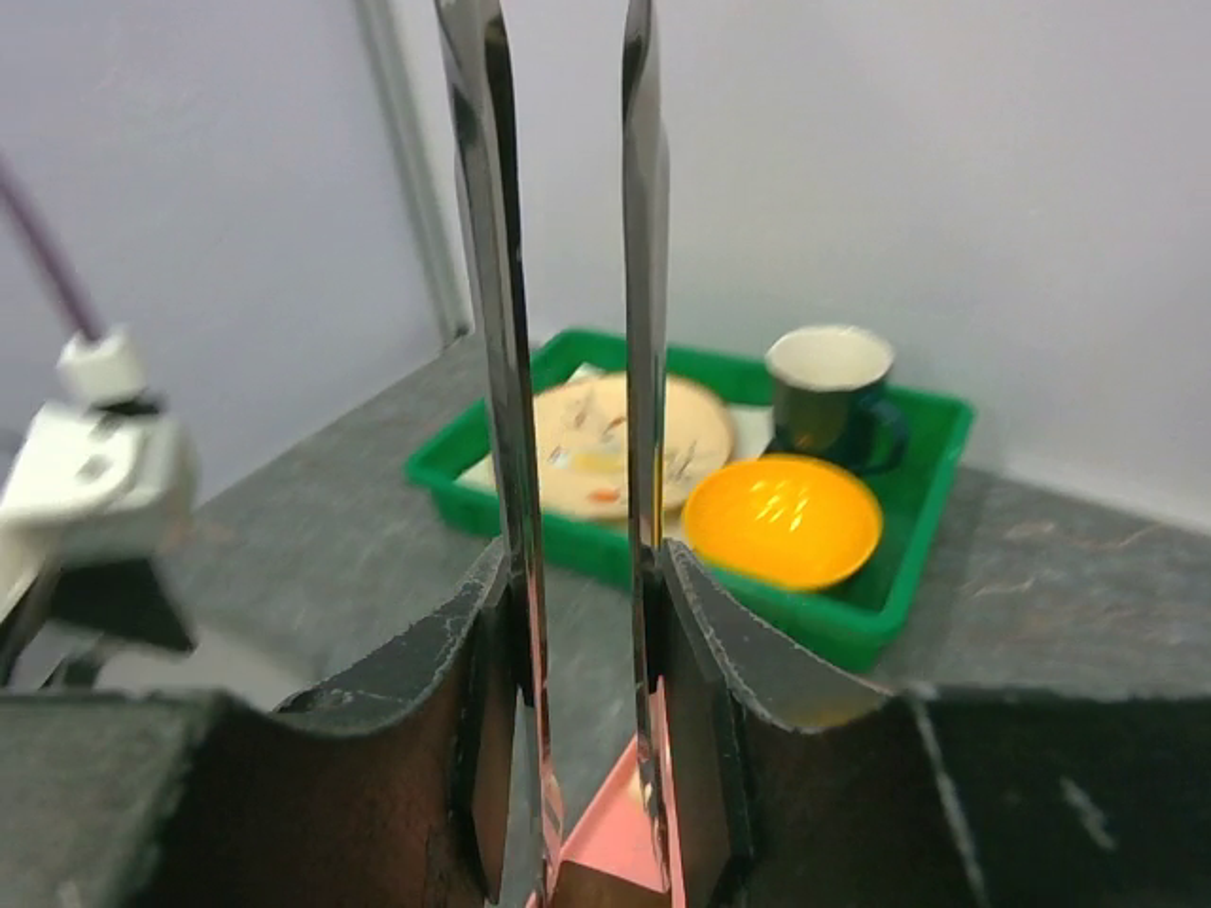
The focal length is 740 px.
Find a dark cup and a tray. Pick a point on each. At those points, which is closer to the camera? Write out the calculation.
Dark cup: pixel (829, 369), depth: about 54.1 cm
Tray: pixel (846, 623), depth: about 40.1 cm
Compare the depths: 40.1 < 54.1
Closer to the camera: tray
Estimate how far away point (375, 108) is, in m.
0.762
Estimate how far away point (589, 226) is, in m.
0.726
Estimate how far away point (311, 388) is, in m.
0.803
